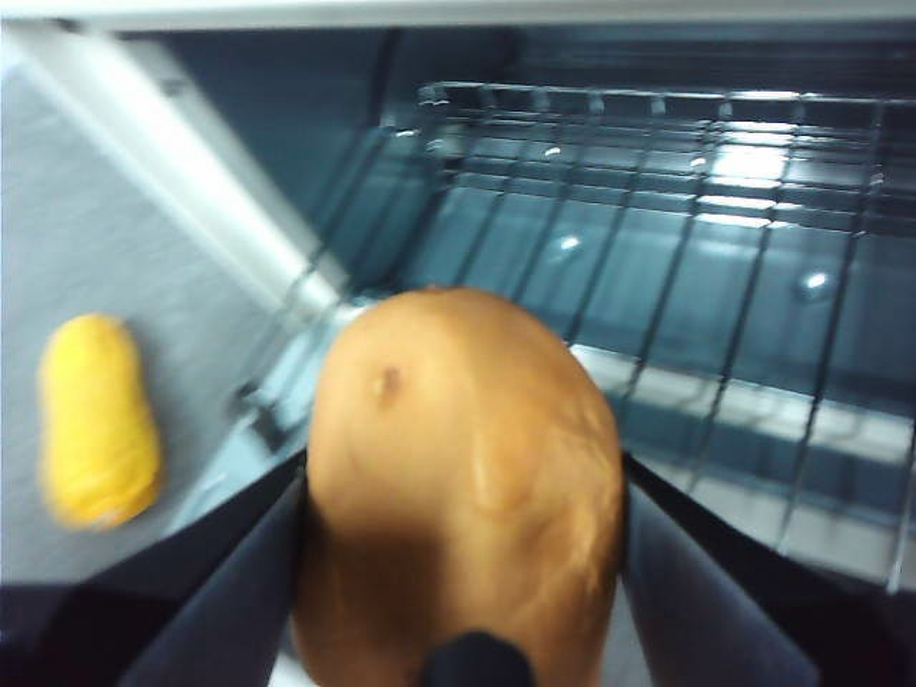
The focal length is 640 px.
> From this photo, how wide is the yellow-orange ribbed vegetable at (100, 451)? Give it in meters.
approximately 0.051 meters
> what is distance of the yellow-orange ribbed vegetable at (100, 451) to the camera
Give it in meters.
approximately 0.295 meters
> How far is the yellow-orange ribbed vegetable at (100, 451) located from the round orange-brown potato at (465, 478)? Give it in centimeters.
approximately 26.7 centimeters
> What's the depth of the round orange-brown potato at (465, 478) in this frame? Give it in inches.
approximately 3.5 inches
